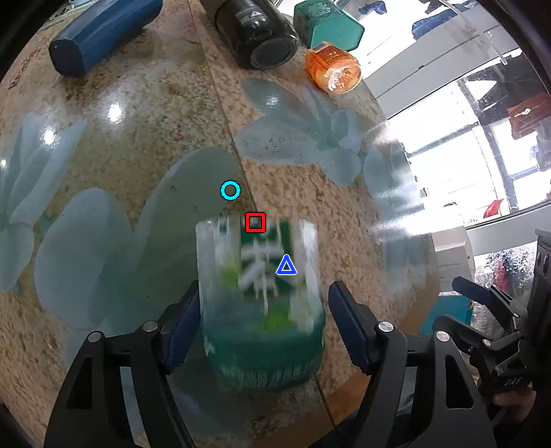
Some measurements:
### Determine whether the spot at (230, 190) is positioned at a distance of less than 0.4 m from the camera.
Yes.

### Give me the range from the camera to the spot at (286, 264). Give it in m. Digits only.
0.082

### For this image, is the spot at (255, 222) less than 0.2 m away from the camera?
Yes.

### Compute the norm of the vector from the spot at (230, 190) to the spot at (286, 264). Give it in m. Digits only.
0.083

